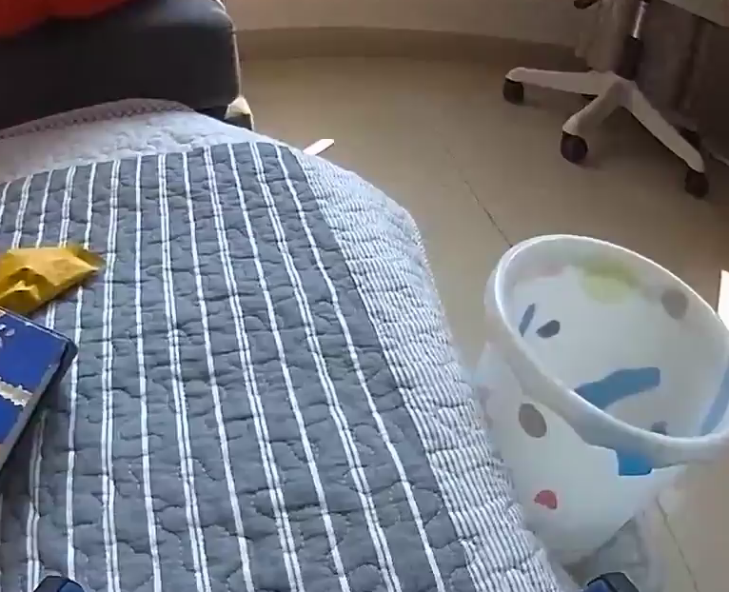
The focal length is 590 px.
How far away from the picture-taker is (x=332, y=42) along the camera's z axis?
1.61m

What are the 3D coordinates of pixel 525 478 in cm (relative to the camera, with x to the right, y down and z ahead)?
(10.1, 10.9, 34.0)

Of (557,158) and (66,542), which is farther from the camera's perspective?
(557,158)

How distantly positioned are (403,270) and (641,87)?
1.47 m

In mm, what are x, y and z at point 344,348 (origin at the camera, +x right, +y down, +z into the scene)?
(-12, 32, 355)

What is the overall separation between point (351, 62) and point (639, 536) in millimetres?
1469

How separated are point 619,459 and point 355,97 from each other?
1.24 m

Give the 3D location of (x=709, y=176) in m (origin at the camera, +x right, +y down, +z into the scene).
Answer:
(0.893, -0.353, 1.330)

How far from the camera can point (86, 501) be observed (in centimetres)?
25.9

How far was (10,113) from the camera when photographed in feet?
1.88

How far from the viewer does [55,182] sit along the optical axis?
1.556 feet

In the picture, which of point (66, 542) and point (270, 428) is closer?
point (66, 542)

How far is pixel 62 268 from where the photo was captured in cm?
38.0

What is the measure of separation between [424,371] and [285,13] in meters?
1.50

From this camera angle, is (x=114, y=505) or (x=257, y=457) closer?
(x=114, y=505)

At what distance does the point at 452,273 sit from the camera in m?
0.88

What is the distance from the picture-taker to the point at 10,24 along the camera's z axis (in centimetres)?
50.7

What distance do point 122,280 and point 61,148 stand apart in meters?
0.24

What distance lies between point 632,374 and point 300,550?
0.31m

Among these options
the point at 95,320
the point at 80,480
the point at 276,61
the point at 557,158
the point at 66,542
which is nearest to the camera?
the point at 66,542

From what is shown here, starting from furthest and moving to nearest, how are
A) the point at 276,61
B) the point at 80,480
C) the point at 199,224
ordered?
the point at 276,61, the point at 199,224, the point at 80,480

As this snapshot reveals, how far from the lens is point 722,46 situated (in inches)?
55.61

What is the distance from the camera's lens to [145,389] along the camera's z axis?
322 mm
